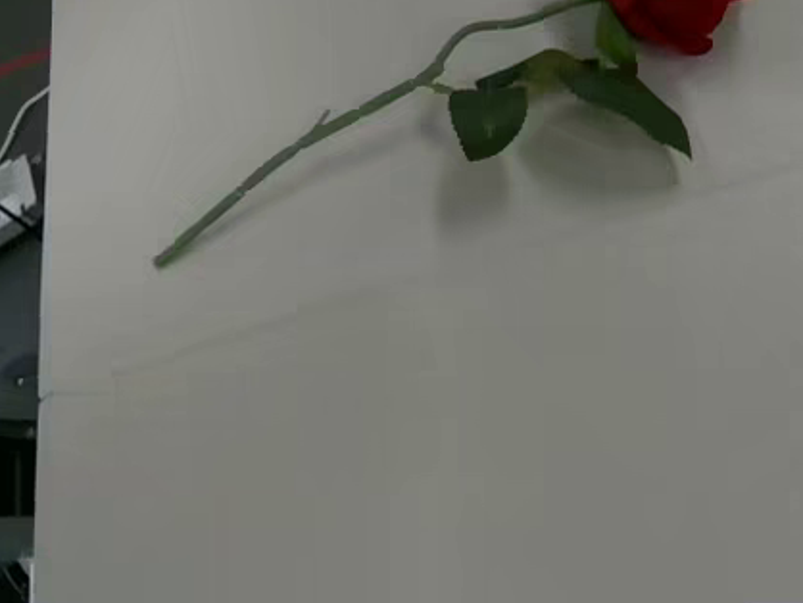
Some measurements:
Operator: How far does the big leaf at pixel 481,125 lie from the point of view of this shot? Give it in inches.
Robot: 11.9 in
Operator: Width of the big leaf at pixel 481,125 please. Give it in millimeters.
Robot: 28 mm
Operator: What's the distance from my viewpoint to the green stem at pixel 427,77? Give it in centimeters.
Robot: 37.2 cm
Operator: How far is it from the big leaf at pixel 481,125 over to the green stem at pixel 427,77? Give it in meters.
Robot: 0.080 m
